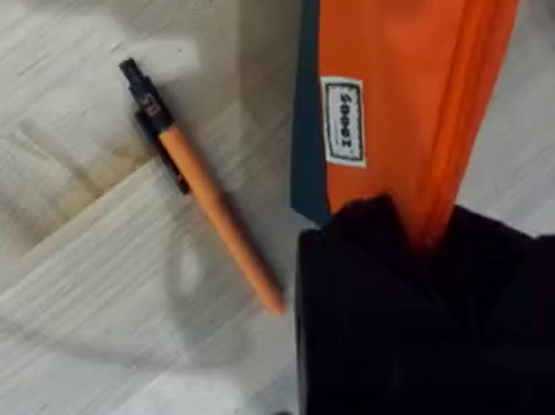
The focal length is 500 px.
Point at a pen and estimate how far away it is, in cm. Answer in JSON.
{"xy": [157, 123], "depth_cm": 21.7}
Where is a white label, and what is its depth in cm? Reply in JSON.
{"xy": [342, 89], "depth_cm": 20.0}
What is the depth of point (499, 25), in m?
0.158
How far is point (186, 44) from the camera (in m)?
0.221
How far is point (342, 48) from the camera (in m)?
0.190
